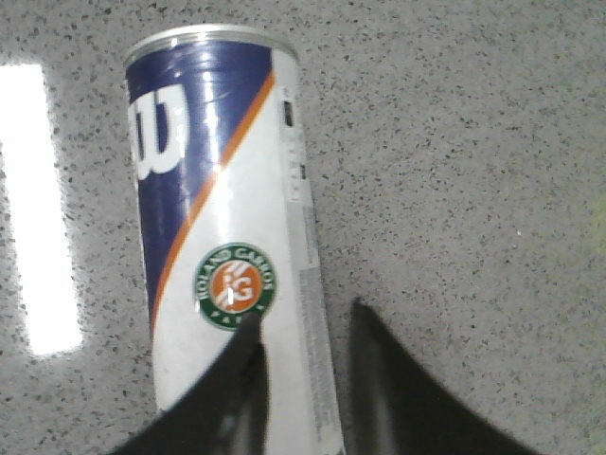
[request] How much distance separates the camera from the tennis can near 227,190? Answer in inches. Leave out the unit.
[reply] 5.3
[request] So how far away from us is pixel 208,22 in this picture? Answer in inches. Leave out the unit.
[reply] 9.7
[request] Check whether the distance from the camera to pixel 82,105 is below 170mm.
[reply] Nope
